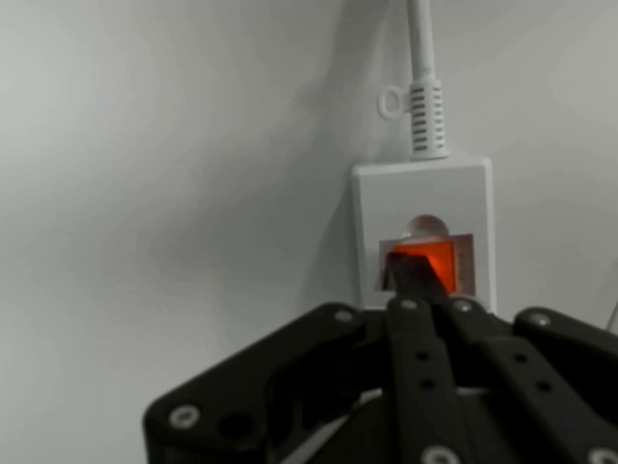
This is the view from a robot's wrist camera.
**Question:** depth of the spot at pixel [400, 427]
**Answer:** 75 millimeters

**Question:** Tell which is farther away: the spot at pixel [290, 26] or the spot at pixel [28, 410].
**Answer:** The spot at pixel [28, 410]

**Question:** How much distance separates the camera from the spot at pixel [28, 158]?
**Answer:** 215 millimeters

**Question:** Compute the norm of the vector from the spot at pixel [159, 251] to the spot at pixel [400, 427].
**Answer:** 163 millimeters

**Question:** How far is the spot at pixel [176, 118] from the spot at pixel [28, 158]?
**Answer:** 71 millimeters

**Question:** How much distance separates the camera from the spot at pixel [600, 264]?
**Answer:** 194 millimeters

**Question:** Quick one: depth of the spot at pixel [176, 118]?
**Answer:** 204 millimeters

